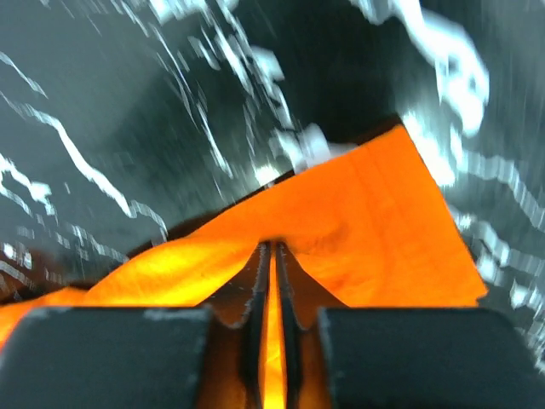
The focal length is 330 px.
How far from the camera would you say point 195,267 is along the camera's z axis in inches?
6.17

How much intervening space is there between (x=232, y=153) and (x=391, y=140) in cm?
6.2

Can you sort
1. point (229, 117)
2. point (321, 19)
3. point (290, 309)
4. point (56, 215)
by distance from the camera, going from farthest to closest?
point (56, 215)
point (229, 117)
point (321, 19)
point (290, 309)

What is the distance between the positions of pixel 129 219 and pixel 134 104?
5.8 cm

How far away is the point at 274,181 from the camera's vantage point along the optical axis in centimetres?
13.9

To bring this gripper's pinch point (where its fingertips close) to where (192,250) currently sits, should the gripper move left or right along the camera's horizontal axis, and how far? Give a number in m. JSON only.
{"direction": "left", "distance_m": 0.037}

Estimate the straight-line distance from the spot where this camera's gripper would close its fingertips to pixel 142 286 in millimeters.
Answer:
71

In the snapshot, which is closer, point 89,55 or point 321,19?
point 321,19

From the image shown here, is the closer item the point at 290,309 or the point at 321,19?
the point at 290,309

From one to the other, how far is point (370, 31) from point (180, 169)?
91mm

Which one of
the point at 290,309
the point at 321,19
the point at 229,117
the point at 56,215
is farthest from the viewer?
the point at 56,215

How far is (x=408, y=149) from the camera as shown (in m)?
0.12

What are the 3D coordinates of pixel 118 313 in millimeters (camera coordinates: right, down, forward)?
(-16, 11, 34)

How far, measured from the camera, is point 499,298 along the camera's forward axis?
140mm

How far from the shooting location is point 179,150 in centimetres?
14.2

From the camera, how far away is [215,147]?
138 mm

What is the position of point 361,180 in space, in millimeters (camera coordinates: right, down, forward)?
(32, -11, 126)

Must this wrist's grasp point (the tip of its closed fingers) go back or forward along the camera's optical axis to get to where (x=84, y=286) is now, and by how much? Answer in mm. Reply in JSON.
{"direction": "forward", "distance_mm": 47}

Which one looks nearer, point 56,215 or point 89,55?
point 89,55

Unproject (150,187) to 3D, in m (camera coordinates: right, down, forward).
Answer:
(-0.058, -0.009, 0.154)

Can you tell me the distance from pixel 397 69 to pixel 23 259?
225mm

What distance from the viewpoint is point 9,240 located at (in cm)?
19.3

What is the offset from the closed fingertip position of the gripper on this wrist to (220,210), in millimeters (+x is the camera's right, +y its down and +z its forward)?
(-23, -18, 2)

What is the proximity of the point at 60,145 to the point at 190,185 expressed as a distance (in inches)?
2.60

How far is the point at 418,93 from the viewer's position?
4.41 inches

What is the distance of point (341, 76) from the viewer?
11.5cm

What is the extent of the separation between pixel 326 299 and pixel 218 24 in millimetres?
99
